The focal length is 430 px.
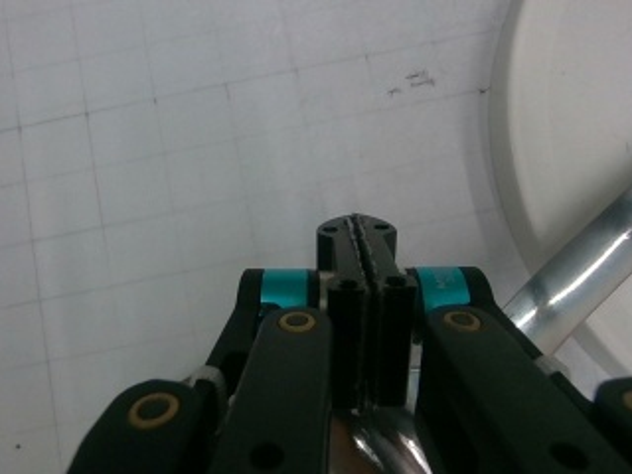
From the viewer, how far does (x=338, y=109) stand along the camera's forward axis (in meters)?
0.141

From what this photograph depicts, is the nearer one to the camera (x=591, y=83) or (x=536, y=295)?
(x=536, y=295)

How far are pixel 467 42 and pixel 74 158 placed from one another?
13.6 cm

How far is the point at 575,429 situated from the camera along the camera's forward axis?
0.050 metres

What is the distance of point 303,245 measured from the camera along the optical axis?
0.136 meters

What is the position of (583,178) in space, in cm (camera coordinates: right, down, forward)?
(7.8, -1.7, 12.6)

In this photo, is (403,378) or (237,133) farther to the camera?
(237,133)

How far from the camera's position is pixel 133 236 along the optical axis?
5.41 inches

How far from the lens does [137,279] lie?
13.6 cm

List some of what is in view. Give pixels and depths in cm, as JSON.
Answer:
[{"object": "shaft", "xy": [619, 245], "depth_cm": 12.1}]

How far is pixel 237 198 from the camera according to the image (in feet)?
0.454

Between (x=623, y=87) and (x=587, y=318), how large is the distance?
0.070m

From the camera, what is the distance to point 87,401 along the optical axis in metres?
0.132

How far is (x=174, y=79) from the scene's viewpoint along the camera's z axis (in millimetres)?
143

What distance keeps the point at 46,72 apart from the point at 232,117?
6.6 centimetres

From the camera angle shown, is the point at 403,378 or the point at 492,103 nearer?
the point at 403,378

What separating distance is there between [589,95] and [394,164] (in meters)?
0.060

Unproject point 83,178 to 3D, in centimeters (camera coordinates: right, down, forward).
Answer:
(-7.6, -1.9, 13.9)
